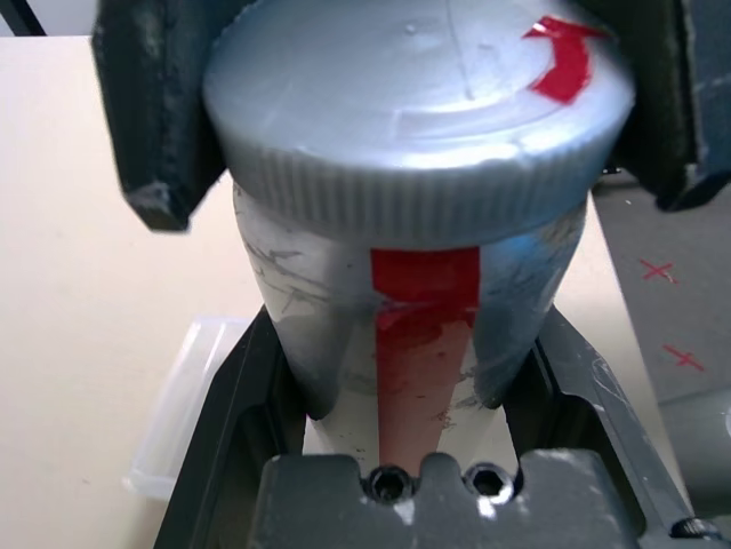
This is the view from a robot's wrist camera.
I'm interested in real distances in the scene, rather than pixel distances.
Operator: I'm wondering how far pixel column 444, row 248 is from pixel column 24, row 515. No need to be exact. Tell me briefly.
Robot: Close to 272 millimetres.
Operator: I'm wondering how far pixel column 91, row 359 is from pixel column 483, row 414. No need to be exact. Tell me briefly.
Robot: Close to 270 millimetres.
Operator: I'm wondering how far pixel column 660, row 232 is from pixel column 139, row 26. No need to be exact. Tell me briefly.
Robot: Close to 1442 millimetres.
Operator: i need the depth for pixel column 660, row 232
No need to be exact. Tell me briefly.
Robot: Roughly 1225 millimetres from the viewpoint.
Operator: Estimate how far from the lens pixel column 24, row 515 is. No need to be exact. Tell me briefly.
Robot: About 220 millimetres.
